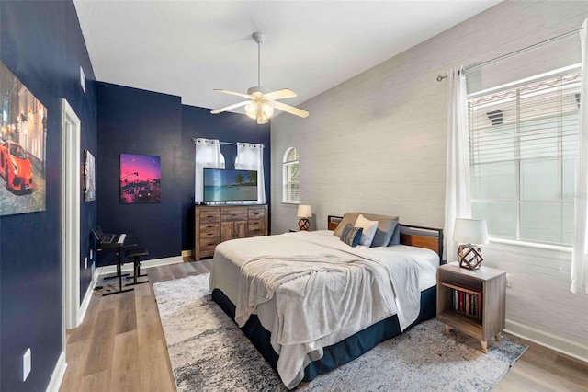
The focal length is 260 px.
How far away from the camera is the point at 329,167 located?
4.84m

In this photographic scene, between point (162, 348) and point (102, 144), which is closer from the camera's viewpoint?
point (162, 348)

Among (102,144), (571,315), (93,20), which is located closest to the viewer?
(571,315)

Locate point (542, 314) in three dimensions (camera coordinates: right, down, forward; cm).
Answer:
(224, 106, 237)

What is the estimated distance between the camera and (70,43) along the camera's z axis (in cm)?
241

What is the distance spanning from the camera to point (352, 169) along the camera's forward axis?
4332mm

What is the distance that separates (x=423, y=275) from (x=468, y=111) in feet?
6.04

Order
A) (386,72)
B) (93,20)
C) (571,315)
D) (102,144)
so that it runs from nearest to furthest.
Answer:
(571,315)
(93,20)
(386,72)
(102,144)

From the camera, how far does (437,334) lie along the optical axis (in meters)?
2.52

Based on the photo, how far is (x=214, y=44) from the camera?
3.29 m

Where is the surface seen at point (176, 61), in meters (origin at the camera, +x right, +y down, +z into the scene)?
(-1.64, -1.88, 3.69)

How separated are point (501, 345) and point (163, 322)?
3254 mm

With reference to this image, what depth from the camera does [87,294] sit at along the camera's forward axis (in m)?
3.31

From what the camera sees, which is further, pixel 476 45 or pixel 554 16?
pixel 476 45

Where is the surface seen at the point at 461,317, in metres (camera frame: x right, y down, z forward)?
(1.59, 1.15, 2.50)

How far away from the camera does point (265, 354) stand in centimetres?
214

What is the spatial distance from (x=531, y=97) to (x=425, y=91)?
106 centimetres

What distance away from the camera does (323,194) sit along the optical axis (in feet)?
16.4

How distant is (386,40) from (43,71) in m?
3.34

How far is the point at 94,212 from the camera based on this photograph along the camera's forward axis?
13.2 ft

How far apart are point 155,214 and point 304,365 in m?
4.06

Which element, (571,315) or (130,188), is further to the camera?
(130,188)

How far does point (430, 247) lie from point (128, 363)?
3.21 meters
